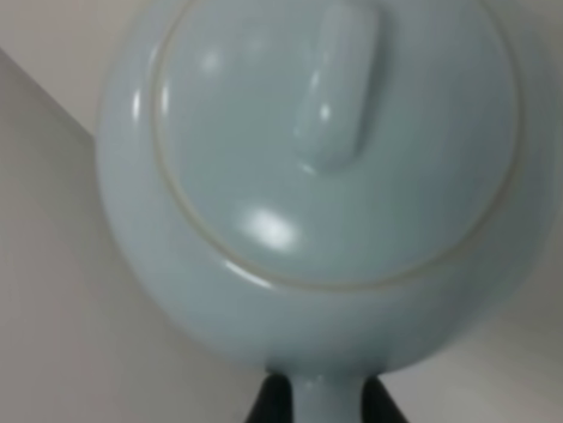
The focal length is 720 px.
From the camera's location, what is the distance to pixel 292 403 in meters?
0.106

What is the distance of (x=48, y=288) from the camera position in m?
0.393

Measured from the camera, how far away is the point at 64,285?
394 millimetres

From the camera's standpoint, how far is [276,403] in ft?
0.352

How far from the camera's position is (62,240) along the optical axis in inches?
16.09

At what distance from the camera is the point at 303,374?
10.7 cm
